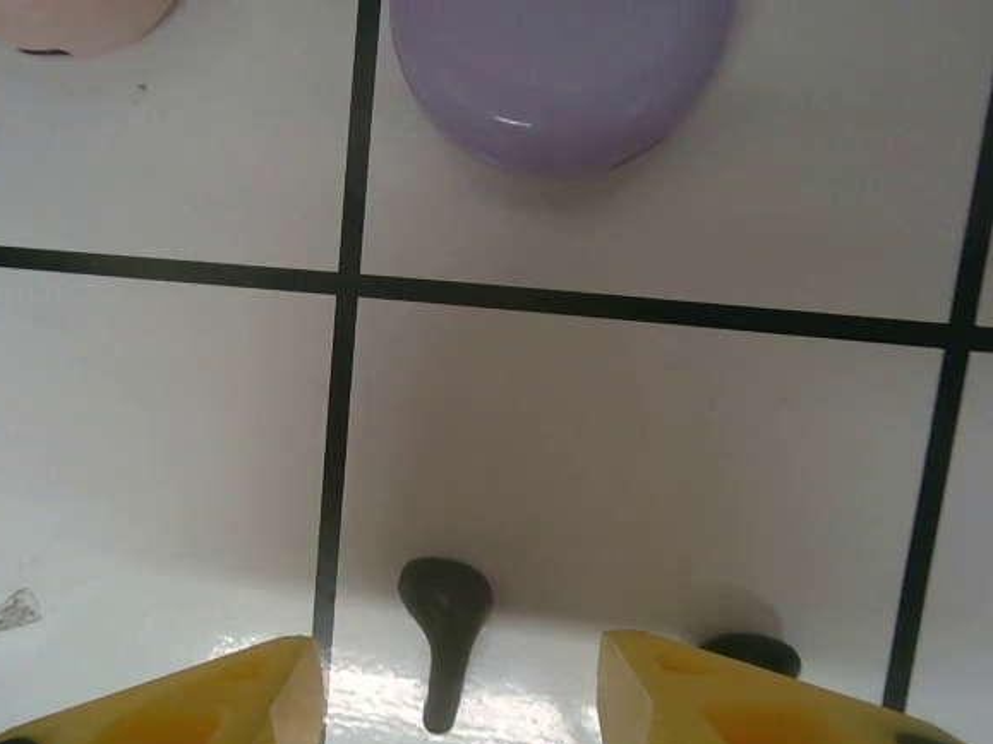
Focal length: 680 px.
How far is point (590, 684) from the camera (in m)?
0.120
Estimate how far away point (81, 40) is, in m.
0.113
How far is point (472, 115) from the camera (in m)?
0.097
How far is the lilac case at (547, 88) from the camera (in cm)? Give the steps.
Real span ≈ 4.2 cm
Edges: (410, 88), (704, 88)
Span in the image = 704 - 410 = 294 px
Distance from the camera = focal length * real span / span in the image = 680 * 4.2 / 294 = 9.7 cm
